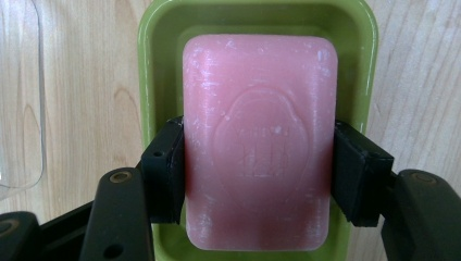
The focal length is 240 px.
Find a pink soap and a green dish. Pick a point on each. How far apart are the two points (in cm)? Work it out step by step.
Pink soap: at (260, 78), depth ≈ 7.0 cm
Green dish: at (338, 20), depth ≈ 8.8 cm
Difference in the image plane ≈ 4.1 cm
Depth difference = 8.8 - 7.0 = 1.8 cm
Distance = √(difference in the image plane² + depth difference²) = √(4.1² + 1.8²) = 4.5 cm
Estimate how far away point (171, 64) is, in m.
0.103
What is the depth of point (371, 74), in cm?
8.7
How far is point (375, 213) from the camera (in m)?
0.072
